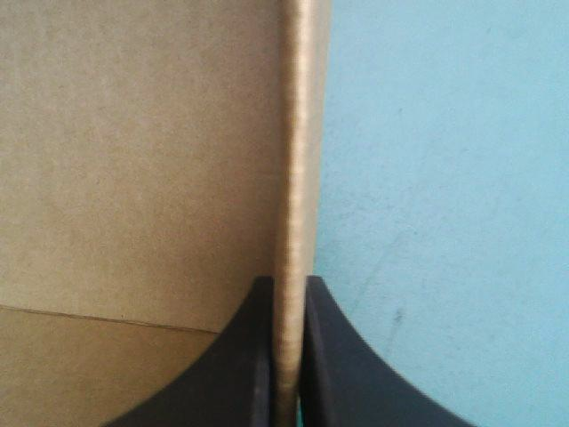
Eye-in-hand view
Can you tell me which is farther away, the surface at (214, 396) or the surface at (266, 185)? The surface at (266, 185)
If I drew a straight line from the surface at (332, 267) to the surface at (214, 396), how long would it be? 9.8 in
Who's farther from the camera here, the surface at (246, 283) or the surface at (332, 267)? The surface at (332, 267)
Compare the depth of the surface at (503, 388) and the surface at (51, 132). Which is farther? The surface at (503, 388)
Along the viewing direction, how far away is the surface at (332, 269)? 12.2 in
